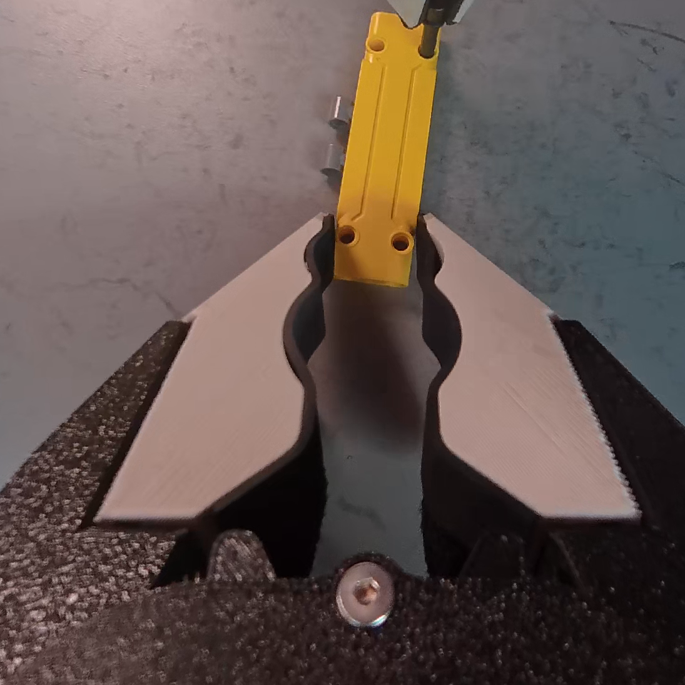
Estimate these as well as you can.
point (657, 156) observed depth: 14.9 centimetres
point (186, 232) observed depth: 15.6 centimetres
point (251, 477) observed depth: 7.2 centimetres
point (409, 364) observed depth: 15.0 centimetres
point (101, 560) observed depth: 6.5 centimetres
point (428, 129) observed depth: 14.6 centimetres
